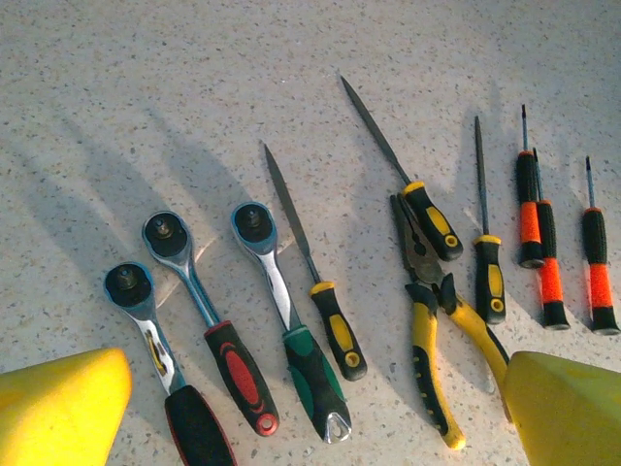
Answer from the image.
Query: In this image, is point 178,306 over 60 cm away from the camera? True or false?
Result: false
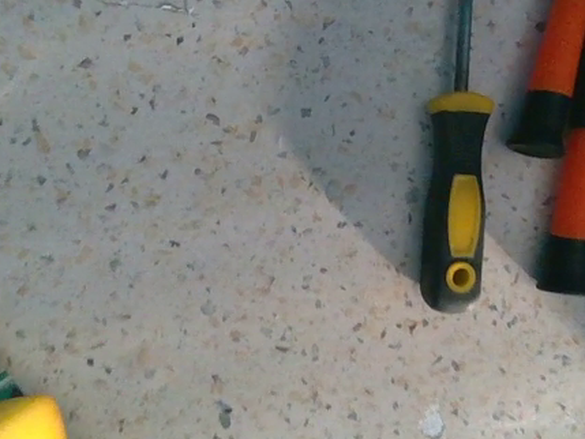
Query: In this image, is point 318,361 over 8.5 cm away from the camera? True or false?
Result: true
